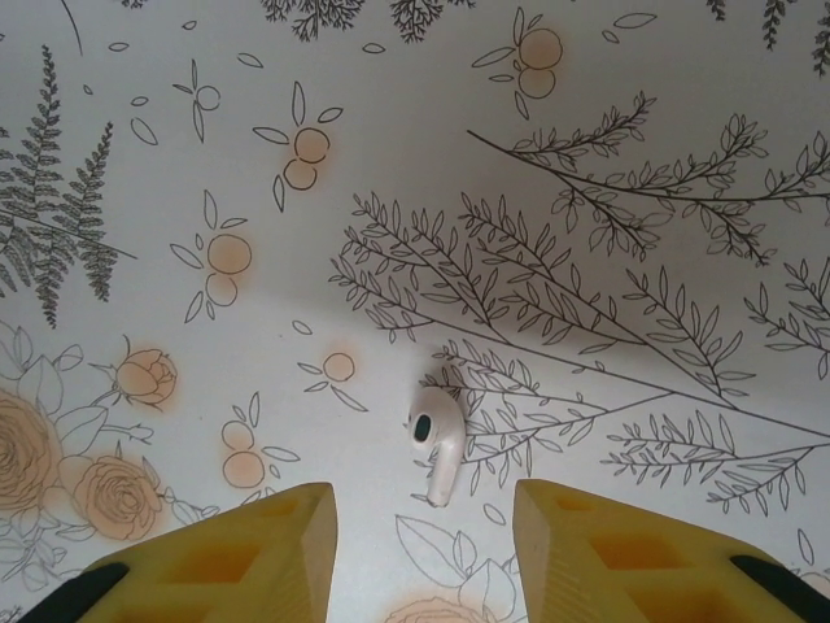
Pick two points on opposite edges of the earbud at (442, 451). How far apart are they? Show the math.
Real size ≈ 2.8 cm
Opposite edges: (428, 387), (452, 490)
Size in pixels = sqrt((452 - 428)^2 + (490 - 387)^2) = 106 px
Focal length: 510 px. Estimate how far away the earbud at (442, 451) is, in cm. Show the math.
Depth = focal length * real size / size in pixels = 510 * 2.8 / 106 = 13.5 cm
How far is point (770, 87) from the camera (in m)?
0.116
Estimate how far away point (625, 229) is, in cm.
12.3
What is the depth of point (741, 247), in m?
0.120
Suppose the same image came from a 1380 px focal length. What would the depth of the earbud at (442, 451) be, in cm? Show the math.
Depth = focal length * real size / size in pixels = 1380 * 2.8 / 106 = 36.5 cm
